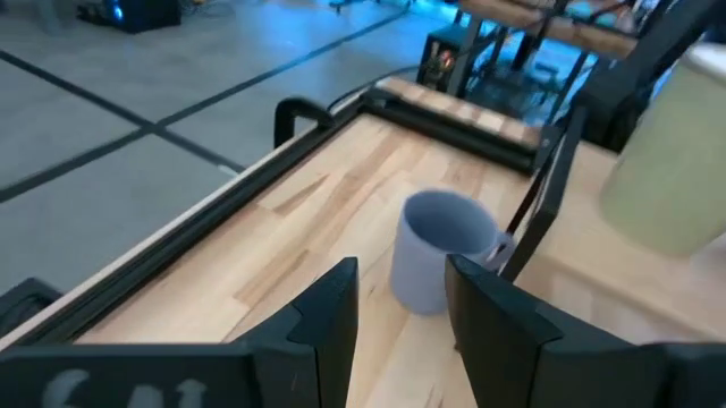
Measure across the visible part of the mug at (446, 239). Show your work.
True size ≈ 11.9 cm
Opposite edges: (393, 293), (480, 206)
Apparent size = √((480 - 393)² + (293 - 206)²) = 123 px
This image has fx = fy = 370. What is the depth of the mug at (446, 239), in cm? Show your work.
Distance = focal length · true size / apparent size = 370 · 11.9 / 123 = 35.8 cm
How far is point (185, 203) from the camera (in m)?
1.556
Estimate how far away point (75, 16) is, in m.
2.770
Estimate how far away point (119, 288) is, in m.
0.316
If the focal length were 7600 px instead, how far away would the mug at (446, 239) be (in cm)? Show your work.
Distance = focal length · true size / apparent size = 7600 · 11.9 / 123 = 735.3 cm
